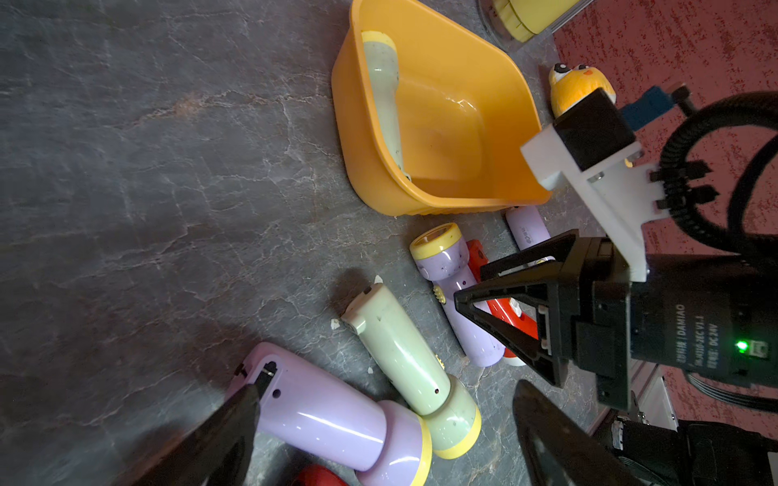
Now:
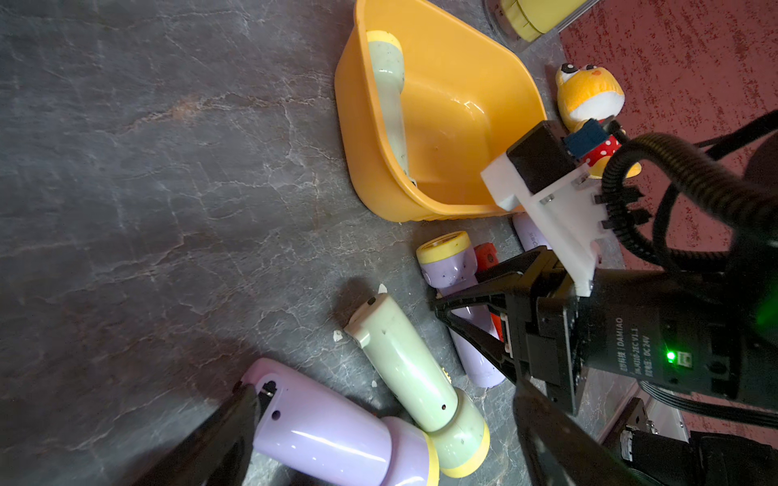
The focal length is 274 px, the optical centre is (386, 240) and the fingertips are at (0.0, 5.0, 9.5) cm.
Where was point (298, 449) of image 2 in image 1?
[301, 429]
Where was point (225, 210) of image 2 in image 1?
[226, 203]
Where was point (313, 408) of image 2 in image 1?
[313, 391]
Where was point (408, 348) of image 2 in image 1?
[403, 336]
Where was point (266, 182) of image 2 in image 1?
[266, 176]
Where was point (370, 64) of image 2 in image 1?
[366, 64]
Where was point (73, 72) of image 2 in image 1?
[81, 70]
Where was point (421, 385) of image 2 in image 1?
[415, 371]
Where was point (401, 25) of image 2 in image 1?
[396, 26]
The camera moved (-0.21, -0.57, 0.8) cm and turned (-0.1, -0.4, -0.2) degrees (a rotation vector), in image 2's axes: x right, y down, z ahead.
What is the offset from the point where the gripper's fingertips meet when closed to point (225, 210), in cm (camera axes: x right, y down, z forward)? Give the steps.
Match in image 1: (226, 203)
Lens distortion: small
Without the rotation = (226, 203) rotated by (0.1, 0.4, 0.2) degrees = (229, 202)
Parallax in y = 202 - 210 = -8 px, too small to triangulate
Depth by eye ~ 16.5 cm
Right of the camera = (x - centre x) * depth / focal length = (225 - 386) * 16.5 / 274 = -9.7 cm
Down from the camera = (y - centre y) * depth / focal length = (210 - 240) * 16.5 / 274 = -1.8 cm
From the fingertips = (right, down, depth) - fingertips = (-9.7, -1.8, 16.5) - (0.0, 5.0, 9.5) = (-9.7, -6.8, 7.0) cm
Would closing now pinch that exact spot? no
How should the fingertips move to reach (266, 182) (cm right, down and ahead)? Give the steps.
Match in image 1: (266, 176)
Lens distortion: small
Without the rotation = (266, 176) rotated by (0.1, 0.4, 0.2) degrees = (268, 175)
Parallax in y = 175 - 182 = -7 px, too small to triangulate
Depth by eye ~ 18.2 cm
Right of the camera ~ -8.0 cm
Down from the camera ~ -3.7 cm
From the fingertips = (right, down, depth) - fingertips = (-8.0, -3.7, 18.2) - (0.0, 5.0, 9.5) = (-8.0, -8.7, 8.7) cm
Would closing now pinch that exact spot? no
